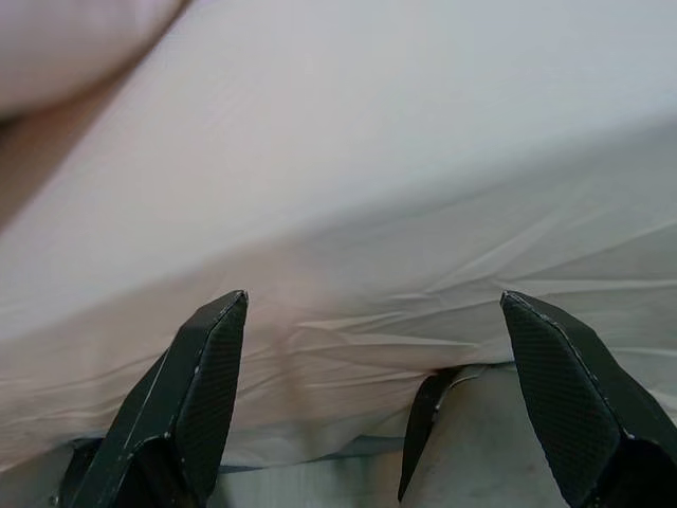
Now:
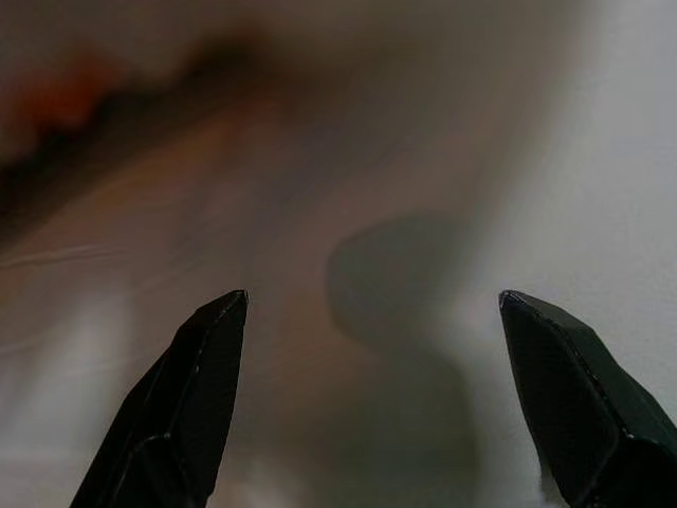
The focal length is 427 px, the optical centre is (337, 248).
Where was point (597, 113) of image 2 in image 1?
out of view
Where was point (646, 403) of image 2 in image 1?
on the gripper
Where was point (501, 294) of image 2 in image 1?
on the gripper
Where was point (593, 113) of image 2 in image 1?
out of view
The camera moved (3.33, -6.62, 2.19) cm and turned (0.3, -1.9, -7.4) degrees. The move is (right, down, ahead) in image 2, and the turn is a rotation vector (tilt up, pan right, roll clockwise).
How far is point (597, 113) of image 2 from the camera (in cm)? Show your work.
Same point in image 1: out of view, so can't triangulate
Depth by eye ≈ 13.4 cm
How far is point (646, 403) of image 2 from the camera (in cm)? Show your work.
Same point in image 1: it moves with the camera, so can't triangulate
Depth by eye ≈ 6.7 cm
